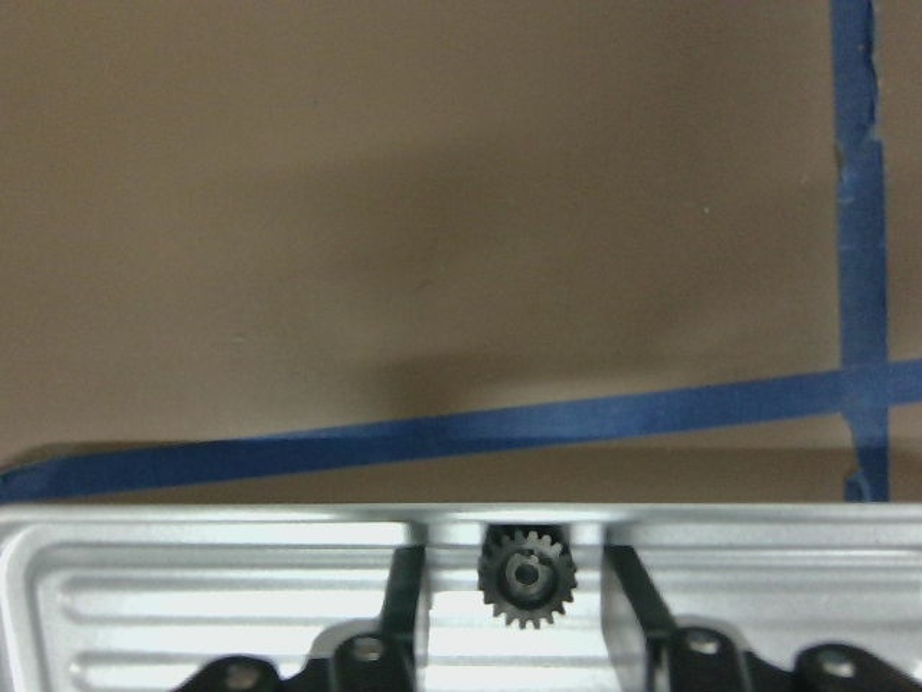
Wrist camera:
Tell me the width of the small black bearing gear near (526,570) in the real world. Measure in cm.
2.0 centimeters.
